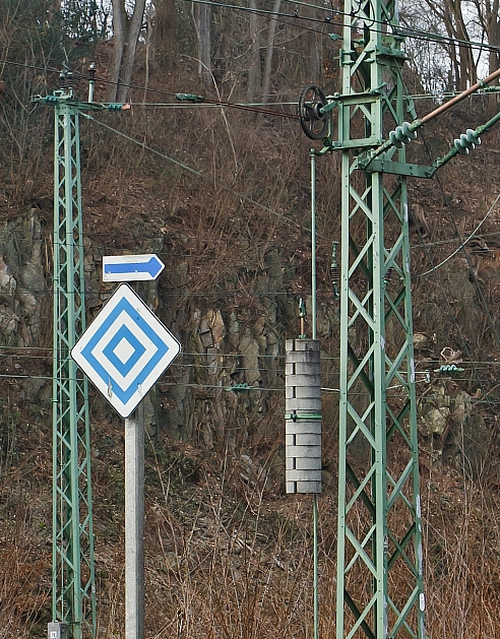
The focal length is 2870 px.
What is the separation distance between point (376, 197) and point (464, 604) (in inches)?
390

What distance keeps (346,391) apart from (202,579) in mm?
9498

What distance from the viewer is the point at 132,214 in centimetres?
7469

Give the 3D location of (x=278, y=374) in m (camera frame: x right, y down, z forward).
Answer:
(0.73, 1.38, 72.06)

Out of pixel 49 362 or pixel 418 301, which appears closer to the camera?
pixel 49 362

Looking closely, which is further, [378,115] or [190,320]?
[190,320]

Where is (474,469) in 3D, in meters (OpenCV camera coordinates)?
(5.85, 3.93, 74.90)

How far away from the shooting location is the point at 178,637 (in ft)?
97.7

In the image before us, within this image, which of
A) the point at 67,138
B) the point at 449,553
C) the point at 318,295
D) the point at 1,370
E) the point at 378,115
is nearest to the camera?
the point at 378,115

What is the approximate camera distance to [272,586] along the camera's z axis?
40.9 metres

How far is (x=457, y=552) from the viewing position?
3527 cm

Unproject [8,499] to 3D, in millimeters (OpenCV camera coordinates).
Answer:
(-5165, 3848, 61337)

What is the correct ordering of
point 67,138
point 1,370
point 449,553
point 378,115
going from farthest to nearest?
point 1,370
point 67,138
point 449,553
point 378,115

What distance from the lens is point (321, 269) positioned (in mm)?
79503

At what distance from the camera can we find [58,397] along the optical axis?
160 ft

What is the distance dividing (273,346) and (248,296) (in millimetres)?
1891

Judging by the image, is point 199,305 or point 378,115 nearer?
point 378,115

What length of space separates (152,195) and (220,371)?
7427 millimetres

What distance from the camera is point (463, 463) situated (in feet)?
237

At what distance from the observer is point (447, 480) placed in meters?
72.8

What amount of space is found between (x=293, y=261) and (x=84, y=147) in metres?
6.51

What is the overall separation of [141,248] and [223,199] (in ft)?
18.8

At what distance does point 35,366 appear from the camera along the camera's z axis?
218ft
